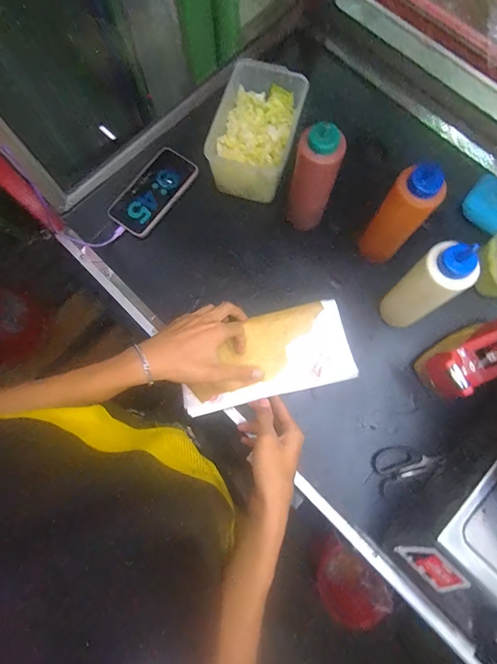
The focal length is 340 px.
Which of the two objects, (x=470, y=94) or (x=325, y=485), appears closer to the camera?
(x=325, y=485)

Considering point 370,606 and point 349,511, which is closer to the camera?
point 349,511

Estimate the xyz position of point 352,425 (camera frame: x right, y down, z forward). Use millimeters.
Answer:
(159, 143, 521)

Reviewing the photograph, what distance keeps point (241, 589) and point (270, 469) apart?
0.413ft

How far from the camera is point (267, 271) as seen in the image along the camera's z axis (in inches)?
24.55

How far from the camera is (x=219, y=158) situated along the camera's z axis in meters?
0.570

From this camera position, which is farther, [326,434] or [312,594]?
[312,594]

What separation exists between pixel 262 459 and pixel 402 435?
23.4cm

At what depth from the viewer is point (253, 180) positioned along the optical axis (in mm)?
590

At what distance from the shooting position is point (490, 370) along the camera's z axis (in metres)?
0.465

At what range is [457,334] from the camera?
20.80 inches

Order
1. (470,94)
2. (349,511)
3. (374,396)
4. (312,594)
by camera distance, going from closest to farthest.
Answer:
(349,511) < (374,396) < (470,94) < (312,594)

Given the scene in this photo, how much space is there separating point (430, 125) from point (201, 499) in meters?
0.752

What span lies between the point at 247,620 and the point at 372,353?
38.9 cm

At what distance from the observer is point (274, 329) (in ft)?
1.761

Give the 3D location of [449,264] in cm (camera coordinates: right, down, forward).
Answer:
(22.9, -7.7, 39.0)

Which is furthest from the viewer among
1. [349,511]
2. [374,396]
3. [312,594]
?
[312,594]

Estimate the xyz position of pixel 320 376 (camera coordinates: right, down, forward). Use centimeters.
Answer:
(11.1, 6.8, 52.6)

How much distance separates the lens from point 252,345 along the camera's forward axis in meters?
0.527

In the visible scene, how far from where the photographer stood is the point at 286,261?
61.7 cm

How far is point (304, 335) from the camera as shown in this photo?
0.542 m

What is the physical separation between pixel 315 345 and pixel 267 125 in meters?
0.392

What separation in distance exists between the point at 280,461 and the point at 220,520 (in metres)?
0.094
